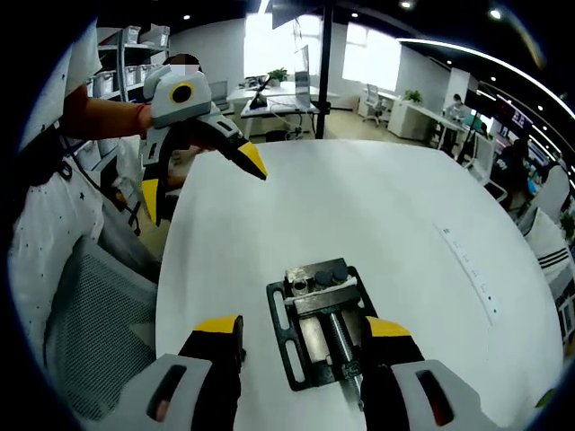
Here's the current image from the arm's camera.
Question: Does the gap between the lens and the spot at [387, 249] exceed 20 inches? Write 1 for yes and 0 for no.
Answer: 0

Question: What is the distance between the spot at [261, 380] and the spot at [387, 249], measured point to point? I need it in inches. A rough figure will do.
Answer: 11

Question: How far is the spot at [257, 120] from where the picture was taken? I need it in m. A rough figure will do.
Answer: 2.77

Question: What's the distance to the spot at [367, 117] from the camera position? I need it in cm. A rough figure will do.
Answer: 335

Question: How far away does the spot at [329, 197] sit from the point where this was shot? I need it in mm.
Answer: 407

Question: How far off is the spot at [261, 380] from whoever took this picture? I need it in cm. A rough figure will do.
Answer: 17

